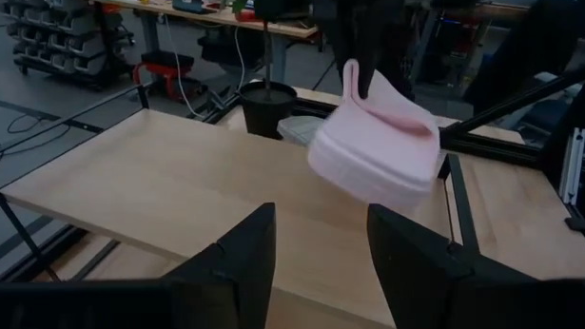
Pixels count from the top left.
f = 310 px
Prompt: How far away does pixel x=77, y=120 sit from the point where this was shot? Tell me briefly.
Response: Around 2.371 meters.

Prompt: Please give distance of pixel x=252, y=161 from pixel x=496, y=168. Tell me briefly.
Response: ~0.601 meters

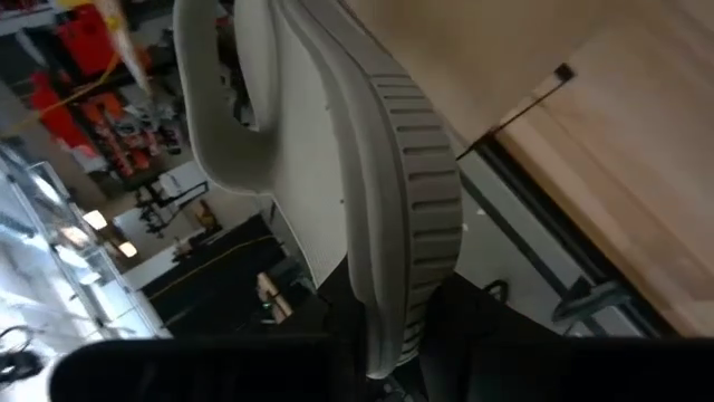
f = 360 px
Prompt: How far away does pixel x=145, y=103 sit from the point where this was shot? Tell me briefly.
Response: Around 2.620 meters.

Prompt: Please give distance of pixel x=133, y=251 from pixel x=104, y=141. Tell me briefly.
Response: ~2.460 meters

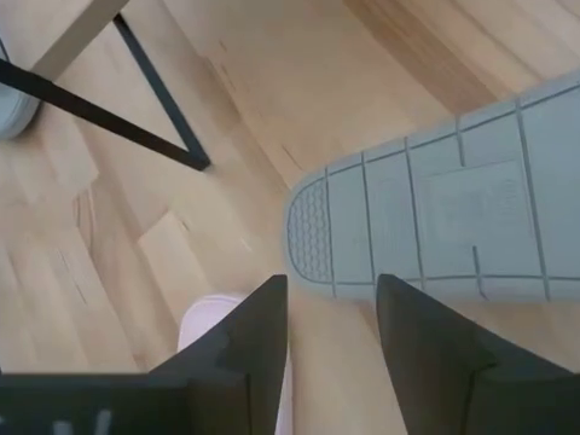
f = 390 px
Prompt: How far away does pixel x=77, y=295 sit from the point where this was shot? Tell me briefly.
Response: Around 0.353 meters.

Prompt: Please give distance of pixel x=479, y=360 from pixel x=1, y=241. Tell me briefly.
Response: ~0.478 meters

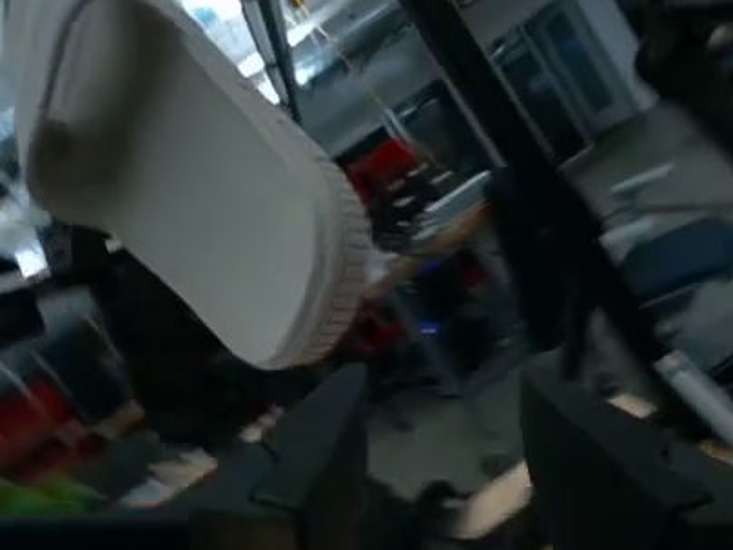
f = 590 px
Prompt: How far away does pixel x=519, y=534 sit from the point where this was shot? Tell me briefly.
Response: Around 0.670 meters.

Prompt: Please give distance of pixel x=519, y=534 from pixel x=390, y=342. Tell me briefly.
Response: ~3.345 meters

